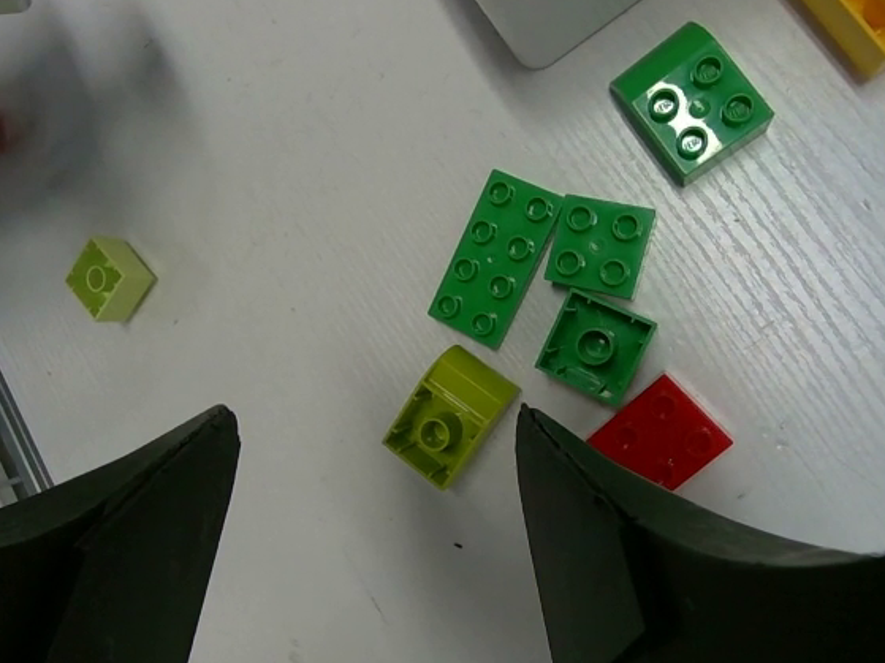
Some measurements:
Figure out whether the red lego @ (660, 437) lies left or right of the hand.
Right, as far as I can tell.
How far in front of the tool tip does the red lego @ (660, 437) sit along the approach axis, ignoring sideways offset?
3.0 centimeters in the pointing direction.
